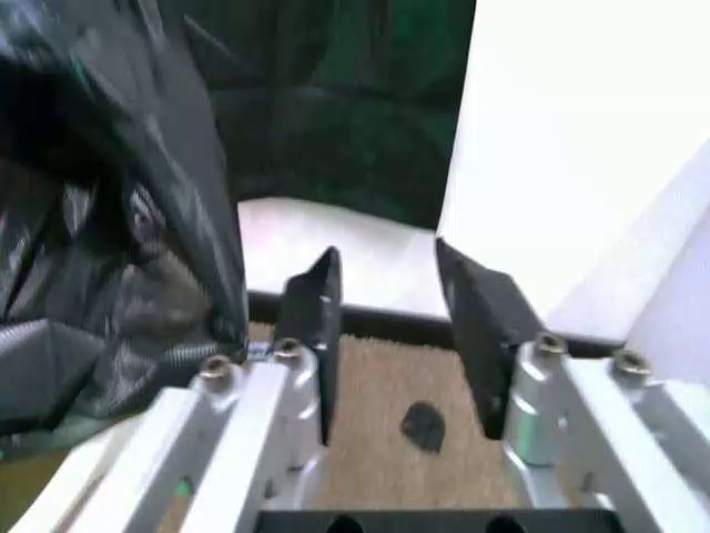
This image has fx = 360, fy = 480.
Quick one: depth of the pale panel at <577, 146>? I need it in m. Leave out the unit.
0.419
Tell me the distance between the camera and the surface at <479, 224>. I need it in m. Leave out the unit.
0.488
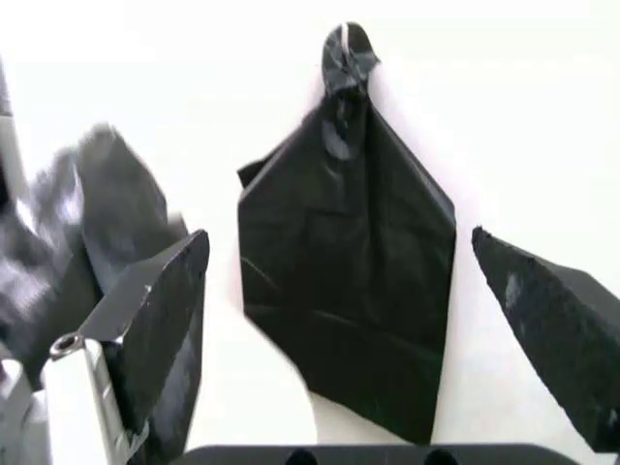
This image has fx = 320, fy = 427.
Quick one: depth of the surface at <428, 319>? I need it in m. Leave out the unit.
0.398
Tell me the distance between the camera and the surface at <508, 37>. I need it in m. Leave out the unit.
0.335
